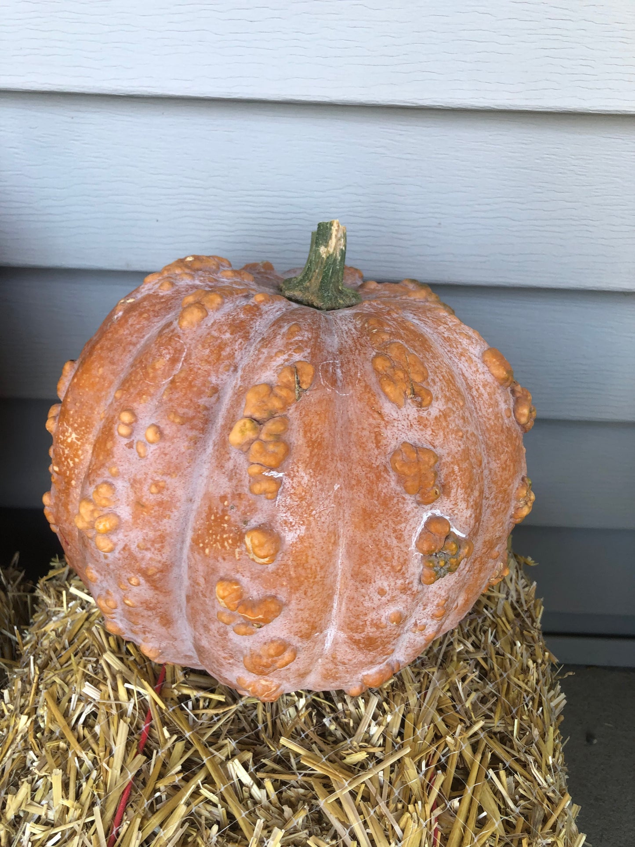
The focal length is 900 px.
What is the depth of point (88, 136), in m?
0.700
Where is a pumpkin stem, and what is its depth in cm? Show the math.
Pixel: (323, 272)
Edges: (316, 308), (334, 220)
Size in pixels = √((334 - 316)² + (308 - 220)²) = 90 px
True size ≈ 6.0 cm
Depth = focal length × true size / size in pixels = 900 × 6.0 / 90 = 60.0 cm
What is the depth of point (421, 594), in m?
0.553
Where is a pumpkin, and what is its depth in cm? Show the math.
Pixel: (287, 468)
Edges: (53, 462), (527, 482)
Size in pixels = √((527 - 53)² + (482 - 462)²) = 474 px
True size ≈ 28.9 cm
Depth = focal length × true size / size in pixels = 900 × 28.9 / 474 = 54.9 cm
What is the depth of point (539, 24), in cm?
65.8
